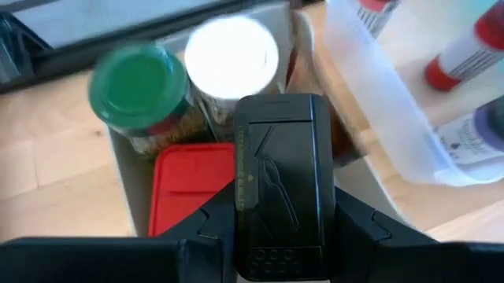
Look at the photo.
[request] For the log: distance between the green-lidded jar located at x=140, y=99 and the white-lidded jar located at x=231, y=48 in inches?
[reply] 1.9
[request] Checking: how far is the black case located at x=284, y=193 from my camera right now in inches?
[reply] 3.0
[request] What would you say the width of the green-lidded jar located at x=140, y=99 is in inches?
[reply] 1.6
